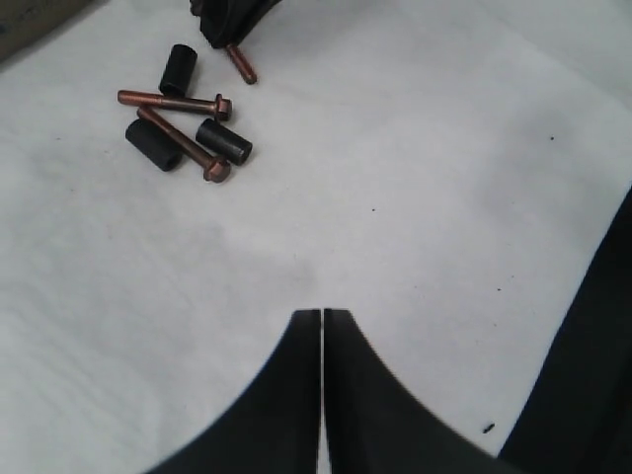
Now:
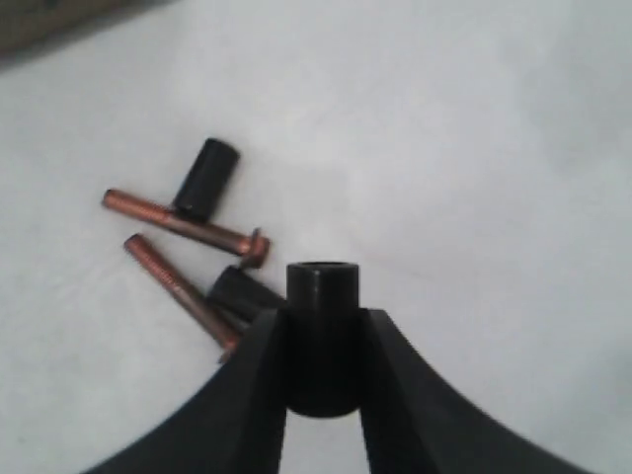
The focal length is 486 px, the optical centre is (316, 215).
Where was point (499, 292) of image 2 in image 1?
[491, 103]
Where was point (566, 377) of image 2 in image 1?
[568, 162]
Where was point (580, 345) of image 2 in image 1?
[578, 136]
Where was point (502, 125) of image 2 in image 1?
out of view
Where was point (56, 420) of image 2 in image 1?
[157, 214]
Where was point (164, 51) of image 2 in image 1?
out of view
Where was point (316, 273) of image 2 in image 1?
moved
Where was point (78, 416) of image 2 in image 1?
[171, 211]
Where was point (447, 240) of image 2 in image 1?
[437, 69]
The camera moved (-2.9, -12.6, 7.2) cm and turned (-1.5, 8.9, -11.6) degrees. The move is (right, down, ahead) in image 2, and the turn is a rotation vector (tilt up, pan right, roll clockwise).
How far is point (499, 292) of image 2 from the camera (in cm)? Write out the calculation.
Match in image 1: (491, 103)
Lens distortion: small
Corrected for the turn = (491, 103) rotated by (1.5, -8.9, 11.6) degrees = (430, 124)
Parallax in y = 124 − 292 = -168 px
Pixels from centre = 124 − 215 = -91 px
Depth = (focal length × move down − pixels from centre × move ahead) ÷ parallax = (486 × (-12.6) − (-91) × 7.2) ÷ (-168) = (-6123.6 − (-655.2)) ÷ (-168) = -5468.4 ÷ (-168) = 32.5 cm
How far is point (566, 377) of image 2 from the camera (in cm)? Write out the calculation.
Match in image 1: (568, 162)
Lens distortion: small
Corrected for the turn = (568, 162) rotated by (1.5, -8.9, 11.6) degrees = (486, 194)
Parallax in y = 194 − 377 = -183 px
Pixels from centre = 194 − 215 = -21 px
Depth = (focal length × move down − pixels from centre × move ahead) ÷ parallax = (486 × (-12.6) − (-21) × 7.2) ÷ (-183) = (-6123.6 − (-151.2)) ÷ (-183) = -5972.4 ÷ (-183) = 32.6 cm
